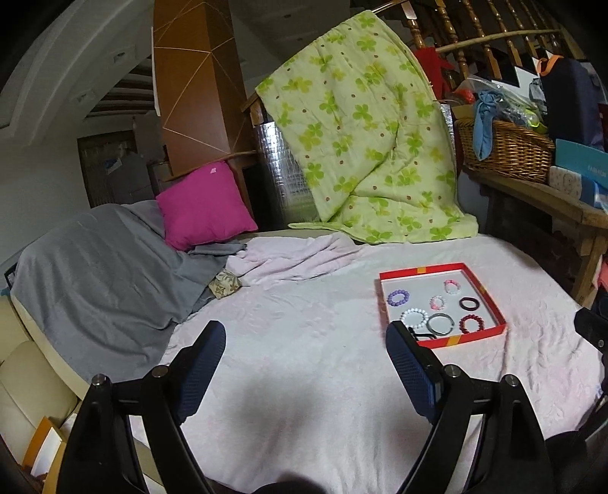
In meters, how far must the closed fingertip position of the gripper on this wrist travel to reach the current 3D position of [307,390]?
0.32

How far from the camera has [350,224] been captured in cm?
101.1

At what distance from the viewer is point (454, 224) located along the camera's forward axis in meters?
0.80

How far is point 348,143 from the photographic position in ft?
3.10

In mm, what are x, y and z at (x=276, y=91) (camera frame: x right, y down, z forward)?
(-135, -848, 937)

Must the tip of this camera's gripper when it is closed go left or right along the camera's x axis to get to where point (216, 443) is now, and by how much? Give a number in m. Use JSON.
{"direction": "left", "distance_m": 0.149}

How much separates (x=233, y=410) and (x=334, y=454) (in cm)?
20.0

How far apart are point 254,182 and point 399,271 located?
0.87 metres

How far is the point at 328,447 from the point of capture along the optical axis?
0.886 ft

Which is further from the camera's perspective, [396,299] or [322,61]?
[322,61]

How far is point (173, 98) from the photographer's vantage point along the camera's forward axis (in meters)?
0.83

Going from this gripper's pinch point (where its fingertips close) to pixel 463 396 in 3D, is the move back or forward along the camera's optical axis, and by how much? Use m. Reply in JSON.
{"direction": "back", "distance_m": 0.076}

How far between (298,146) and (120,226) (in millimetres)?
864

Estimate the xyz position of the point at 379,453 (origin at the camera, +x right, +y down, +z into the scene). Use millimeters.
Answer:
(112, 284, 240)

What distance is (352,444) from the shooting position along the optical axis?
0.27 m

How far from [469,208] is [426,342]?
103.9 cm

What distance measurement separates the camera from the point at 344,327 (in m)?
0.51

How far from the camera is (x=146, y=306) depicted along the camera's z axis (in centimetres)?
60.3

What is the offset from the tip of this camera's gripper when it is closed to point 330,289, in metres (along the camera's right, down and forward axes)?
(0.077, 0.047, 0.523)

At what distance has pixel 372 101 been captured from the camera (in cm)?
85.9

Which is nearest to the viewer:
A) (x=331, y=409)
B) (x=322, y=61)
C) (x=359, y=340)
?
(x=331, y=409)

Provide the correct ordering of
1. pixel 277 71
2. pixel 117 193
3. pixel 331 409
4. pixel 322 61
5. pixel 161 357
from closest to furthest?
pixel 331 409
pixel 161 357
pixel 322 61
pixel 277 71
pixel 117 193

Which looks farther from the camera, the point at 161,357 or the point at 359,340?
the point at 161,357

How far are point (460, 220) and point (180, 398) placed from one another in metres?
1.06

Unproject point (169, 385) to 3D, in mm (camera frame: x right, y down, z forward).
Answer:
(-49, 45, 66)

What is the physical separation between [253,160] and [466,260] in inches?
42.32

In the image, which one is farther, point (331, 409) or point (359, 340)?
point (359, 340)
